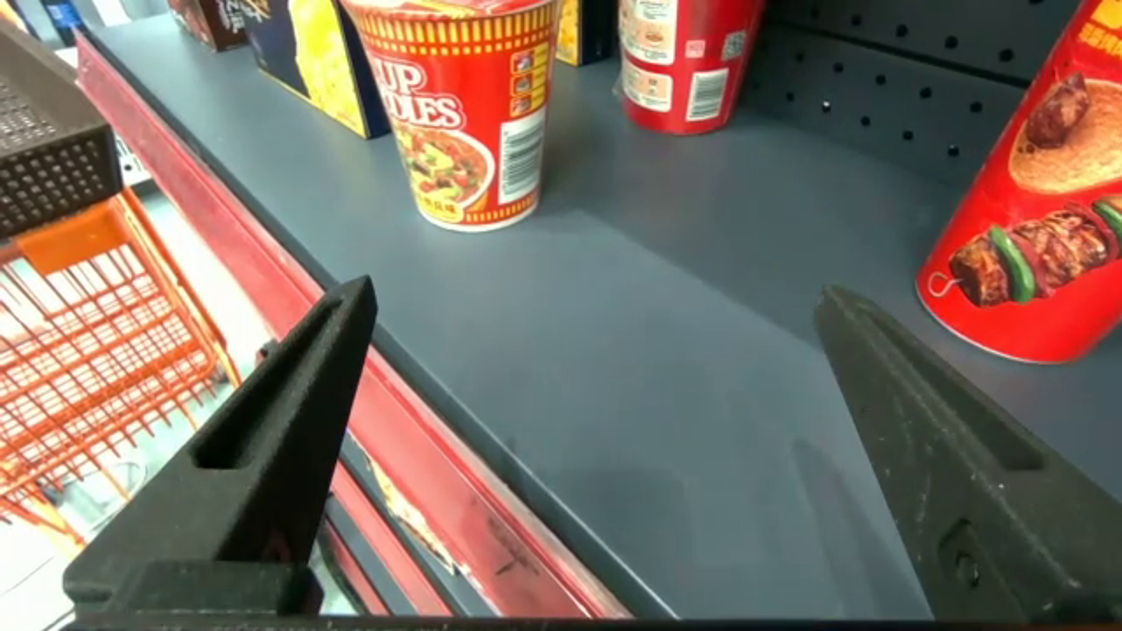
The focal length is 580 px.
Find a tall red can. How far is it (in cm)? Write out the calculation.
Position in the image: (688, 37)
Edges: (623, 67), (745, 67)
Span in pixels = 745 − 623 = 122 px
Real span ≈ 7.6 cm
Depth = focal length × real span ÷ span in pixels = 580 × 7.6 ÷ 122 = 36.1 cm
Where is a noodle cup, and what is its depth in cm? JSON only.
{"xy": [458, 51], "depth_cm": 22.2}
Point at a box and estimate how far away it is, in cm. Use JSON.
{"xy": [305, 42], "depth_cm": 36.3}
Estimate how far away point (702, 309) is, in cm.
25.0
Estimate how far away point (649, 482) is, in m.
0.194
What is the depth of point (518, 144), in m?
0.267
